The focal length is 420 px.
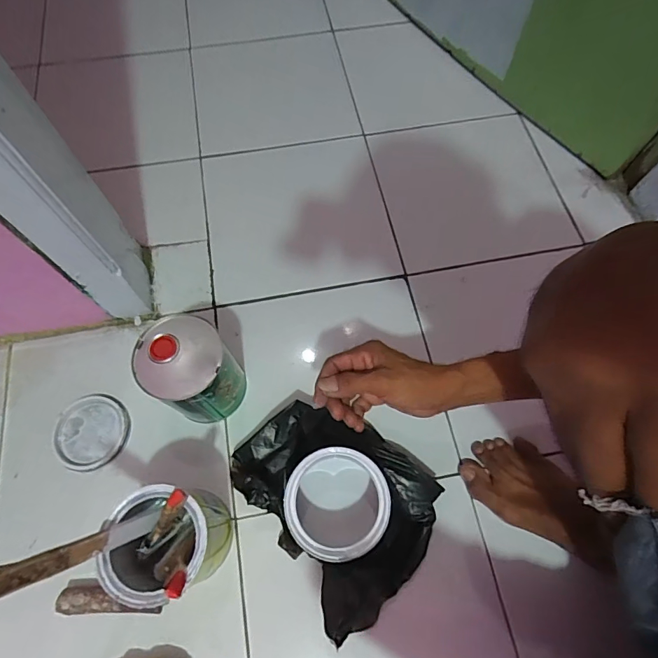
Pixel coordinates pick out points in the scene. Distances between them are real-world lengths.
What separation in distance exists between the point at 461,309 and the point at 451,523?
298mm

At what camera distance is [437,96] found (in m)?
0.903

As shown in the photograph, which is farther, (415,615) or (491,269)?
(415,615)

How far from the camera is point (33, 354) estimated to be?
1.984 feet

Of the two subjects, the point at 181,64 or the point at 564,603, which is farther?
the point at 181,64

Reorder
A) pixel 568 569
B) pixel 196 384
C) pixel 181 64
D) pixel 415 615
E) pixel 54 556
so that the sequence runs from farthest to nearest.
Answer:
pixel 181 64
pixel 415 615
pixel 568 569
pixel 196 384
pixel 54 556

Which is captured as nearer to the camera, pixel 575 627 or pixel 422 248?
pixel 575 627

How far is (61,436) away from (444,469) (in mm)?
506

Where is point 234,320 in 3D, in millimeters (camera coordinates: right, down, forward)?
(-141, -13, 635)

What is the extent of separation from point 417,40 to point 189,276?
2.193 feet

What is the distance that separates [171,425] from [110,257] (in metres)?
0.231

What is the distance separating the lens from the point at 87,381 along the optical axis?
1.932 ft

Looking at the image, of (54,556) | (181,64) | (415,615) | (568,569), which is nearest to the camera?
(54,556)

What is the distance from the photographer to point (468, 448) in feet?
1.863

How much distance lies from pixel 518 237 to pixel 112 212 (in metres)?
0.683

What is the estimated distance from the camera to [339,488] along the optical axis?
493 millimetres

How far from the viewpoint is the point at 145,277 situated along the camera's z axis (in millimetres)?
632

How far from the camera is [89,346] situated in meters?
0.610

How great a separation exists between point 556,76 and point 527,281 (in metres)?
0.288

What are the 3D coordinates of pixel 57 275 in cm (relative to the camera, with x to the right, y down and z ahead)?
(-32.8, -6.5, 51.2)

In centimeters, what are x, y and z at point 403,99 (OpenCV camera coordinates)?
(16.0, -49.3, 90.8)

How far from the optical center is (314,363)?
2.025 ft

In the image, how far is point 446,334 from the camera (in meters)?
0.626
